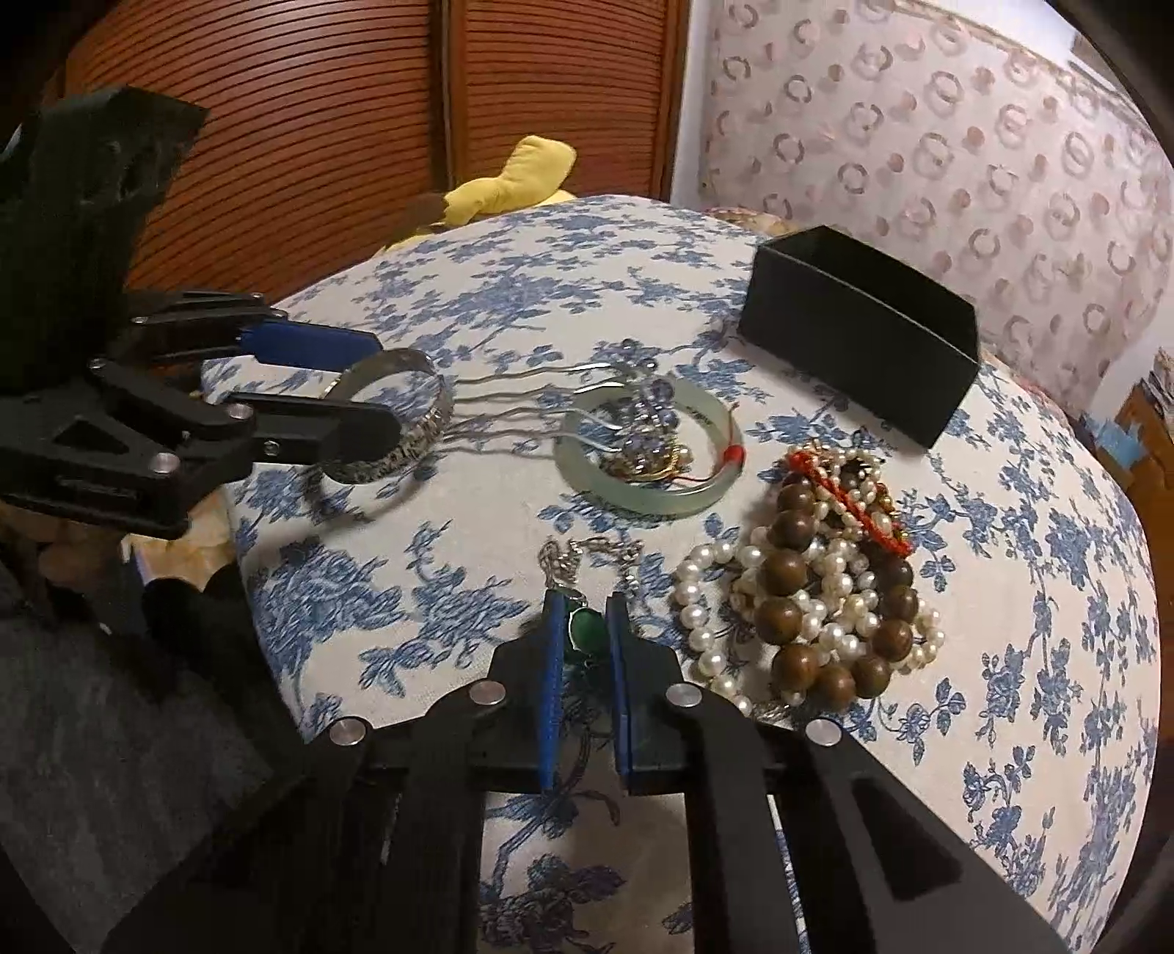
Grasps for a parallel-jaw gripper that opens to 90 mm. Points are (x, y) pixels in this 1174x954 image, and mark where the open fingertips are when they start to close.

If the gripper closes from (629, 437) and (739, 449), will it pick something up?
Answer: No

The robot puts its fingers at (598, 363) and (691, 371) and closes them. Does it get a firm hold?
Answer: No

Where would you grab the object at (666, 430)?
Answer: [[603, 415], [699, 418]]

